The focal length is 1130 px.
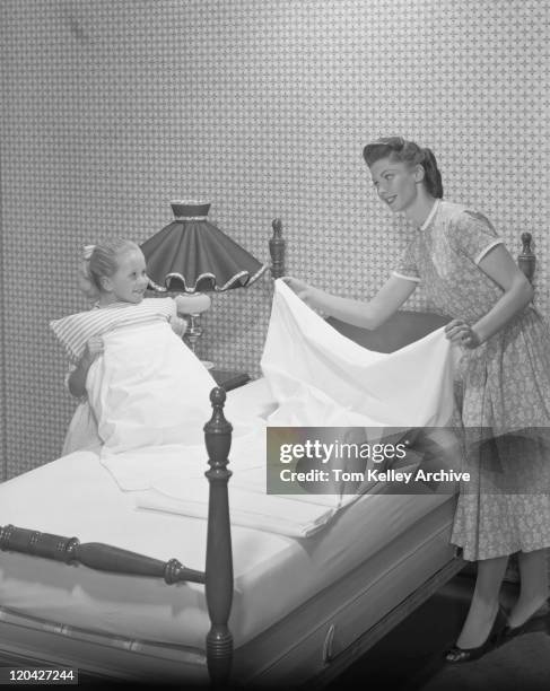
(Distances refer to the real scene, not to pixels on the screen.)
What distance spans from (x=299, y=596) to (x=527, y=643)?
1264 millimetres

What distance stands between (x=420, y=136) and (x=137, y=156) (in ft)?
4.35

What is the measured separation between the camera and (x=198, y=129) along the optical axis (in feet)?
15.7

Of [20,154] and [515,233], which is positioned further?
[20,154]

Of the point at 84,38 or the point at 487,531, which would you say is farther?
the point at 84,38

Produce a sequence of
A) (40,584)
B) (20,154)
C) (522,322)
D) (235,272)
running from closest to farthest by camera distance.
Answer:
(40,584) → (522,322) → (235,272) → (20,154)

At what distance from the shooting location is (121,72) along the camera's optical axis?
4.91 meters

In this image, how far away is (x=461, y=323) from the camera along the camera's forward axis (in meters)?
3.52

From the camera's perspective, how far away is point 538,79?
4.02 m

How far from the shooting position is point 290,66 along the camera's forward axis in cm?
452

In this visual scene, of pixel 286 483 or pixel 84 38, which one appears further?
pixel 84 38

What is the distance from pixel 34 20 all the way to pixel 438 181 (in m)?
2.25

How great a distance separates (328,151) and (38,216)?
1.50 metres

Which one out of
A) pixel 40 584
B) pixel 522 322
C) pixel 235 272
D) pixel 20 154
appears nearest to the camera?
pixel 40 584

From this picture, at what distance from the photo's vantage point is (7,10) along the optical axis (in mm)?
5125

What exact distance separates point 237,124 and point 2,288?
148 centimetres

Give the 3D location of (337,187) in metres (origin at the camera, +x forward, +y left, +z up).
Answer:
(4.52, -0.25, 0.63)

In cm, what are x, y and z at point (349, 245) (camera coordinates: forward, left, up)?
(453, -30, 40)

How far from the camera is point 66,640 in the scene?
2.84 m

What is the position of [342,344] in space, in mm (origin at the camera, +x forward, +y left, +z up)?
(4047, -243, 2)

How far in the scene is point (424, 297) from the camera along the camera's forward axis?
14.5 feet

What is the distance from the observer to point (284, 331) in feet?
13.8

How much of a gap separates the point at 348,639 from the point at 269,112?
2286 mm
